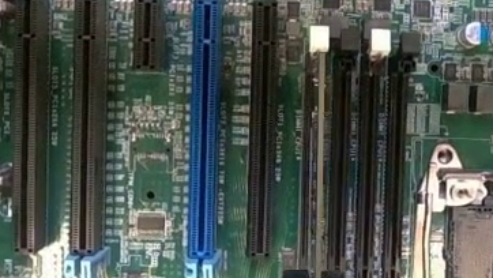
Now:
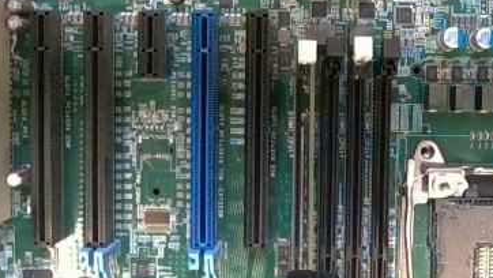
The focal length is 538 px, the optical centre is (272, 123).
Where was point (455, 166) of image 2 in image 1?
[474, 172]
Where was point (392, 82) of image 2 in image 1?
[409, 80]
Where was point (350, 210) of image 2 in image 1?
[361, 218]
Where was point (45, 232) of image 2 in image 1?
[27, 238]
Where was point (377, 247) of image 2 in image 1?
[390, 258]
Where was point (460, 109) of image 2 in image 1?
[481, 111]
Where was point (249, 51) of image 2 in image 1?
[256, 43]
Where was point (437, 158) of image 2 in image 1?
[455, 163]
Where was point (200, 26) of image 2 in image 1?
[203, 15]
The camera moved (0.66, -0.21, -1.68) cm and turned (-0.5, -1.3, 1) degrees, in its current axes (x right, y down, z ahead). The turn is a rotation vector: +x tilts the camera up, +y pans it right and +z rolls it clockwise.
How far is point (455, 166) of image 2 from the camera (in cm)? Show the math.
Match in image 1: (474, 172)
Lens distortion: small
With the camera's turn undone = (474, 172) rotated by (0.5, 1.3, -1) degrees = (489, 164)
Parallax in x = 489 - 455 = 34 px
Pixels from centre = 489 - 272 = 217 px
Depth = (focal length × move right - pixels from centre × move ahead) / parallax = (538 × 0.66 - 217 × (-1.68)) / 34 = (355.08 - (-364.56)) / 34 = 719.64 / 34 = 21.2 cm
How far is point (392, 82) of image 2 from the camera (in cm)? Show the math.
Match in image 1: (409, 80)
Lens distortion: small
With the camera's turn undone = (409, 80) rotated by (0.5, 1.3, -1) degrees = (421, 72)
Parallax in x = 421 - 392 = 29 px
Pixels from centre = 421 - 272 = 149 px
Depth = (focal length × move right - pixels from centre × move ahead) / parallax = (538 × 0.66 - 149 × (-1.68)) / 29 = (355.08 - (-250.32)) / 29 = 605.4 / 29 = 20.9 cm
